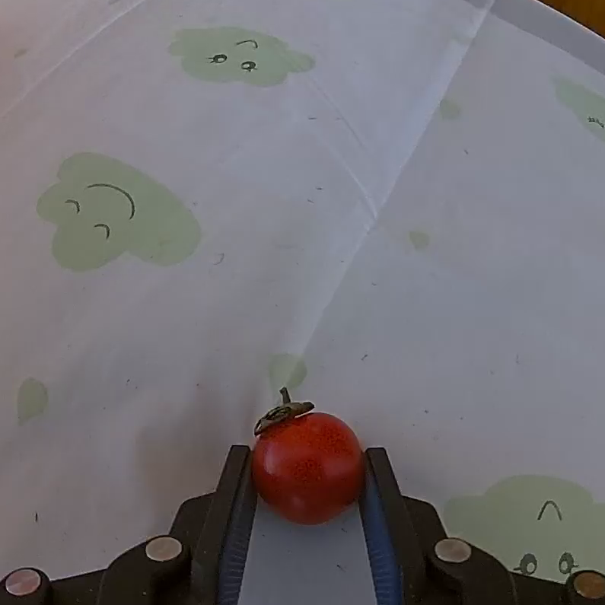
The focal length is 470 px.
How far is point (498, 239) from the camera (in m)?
0.154
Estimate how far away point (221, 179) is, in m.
0.153
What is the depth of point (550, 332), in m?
0.143
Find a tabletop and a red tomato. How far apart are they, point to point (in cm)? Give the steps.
Tabletop: at (393, 148), depth ≈ 16.4 cm
Red tomato: at (307, 468), depth ≈ 10.4 cm
Difference in the image plane ≈ 10.6 cm
Depth difference = 16.4 - 10.4 = 6.0 cm
Total distance = √(difference in the image plane² + depth difference²) = √(10.6² + 6.0²) = 12.2 cm
